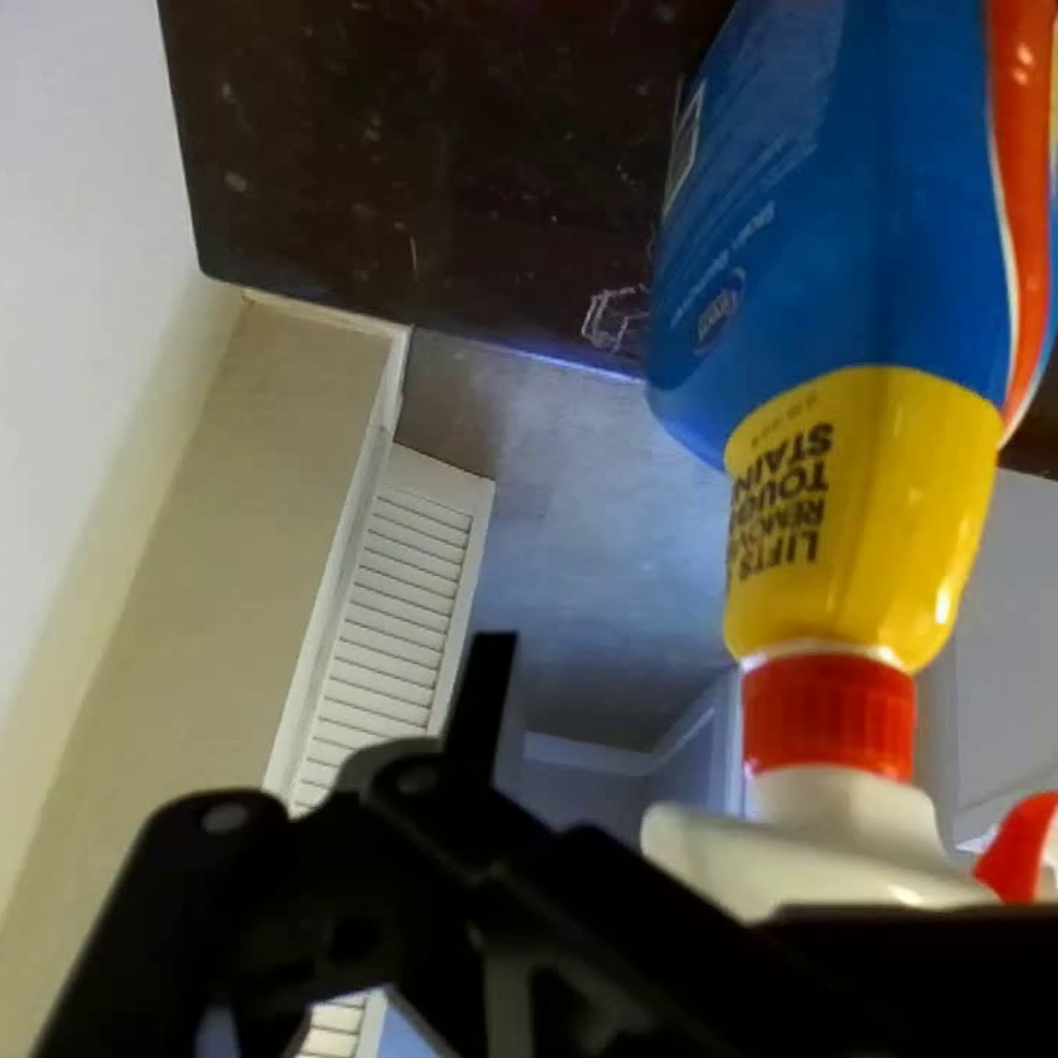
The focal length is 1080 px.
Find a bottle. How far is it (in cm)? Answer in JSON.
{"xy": [863, 229], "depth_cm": 23.6}
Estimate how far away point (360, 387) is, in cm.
155.7
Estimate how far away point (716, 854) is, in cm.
21.1
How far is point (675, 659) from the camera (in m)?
2.560
